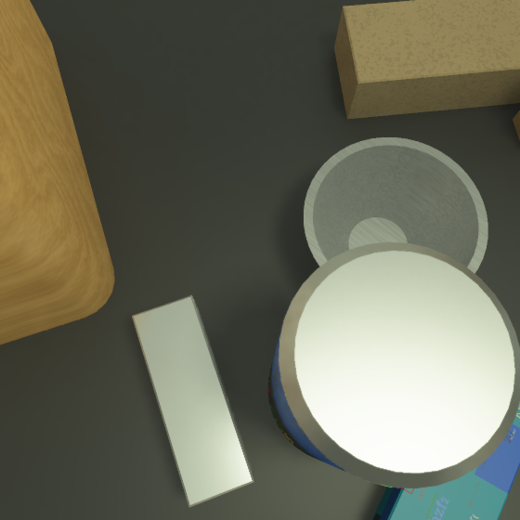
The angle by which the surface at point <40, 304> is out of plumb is 0 degrees.
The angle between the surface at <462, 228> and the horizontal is 62 degrees.
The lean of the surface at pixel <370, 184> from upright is 34 degrees.
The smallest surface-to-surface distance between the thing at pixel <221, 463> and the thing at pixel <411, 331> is 17 millimetres.
